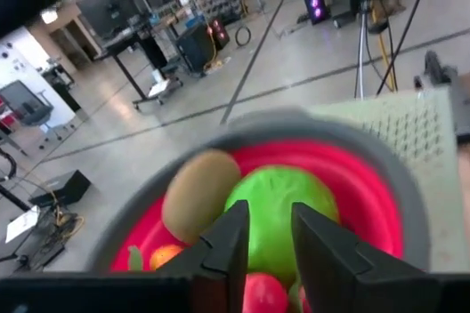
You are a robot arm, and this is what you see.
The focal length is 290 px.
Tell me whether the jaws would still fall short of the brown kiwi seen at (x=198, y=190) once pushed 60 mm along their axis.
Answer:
Yes.
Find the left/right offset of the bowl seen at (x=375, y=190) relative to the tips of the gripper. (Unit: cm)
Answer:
Around 6.2 cm to the right.
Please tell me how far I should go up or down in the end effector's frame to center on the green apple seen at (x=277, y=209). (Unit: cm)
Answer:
Go 2.3 cm down.
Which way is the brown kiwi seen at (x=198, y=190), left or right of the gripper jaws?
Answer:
The brown kiwi seen at (x=198, y=190)? left.
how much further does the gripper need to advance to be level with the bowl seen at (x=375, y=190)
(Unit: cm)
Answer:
Still 4.7 cm.
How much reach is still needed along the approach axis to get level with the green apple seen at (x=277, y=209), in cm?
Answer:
The green apple seen at (x=277, y=209): 4.4 cm.
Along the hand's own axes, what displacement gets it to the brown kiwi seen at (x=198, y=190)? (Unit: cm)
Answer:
Shift 4.2 cm to the left, 3.1 cm down and 8.5 cm forward.
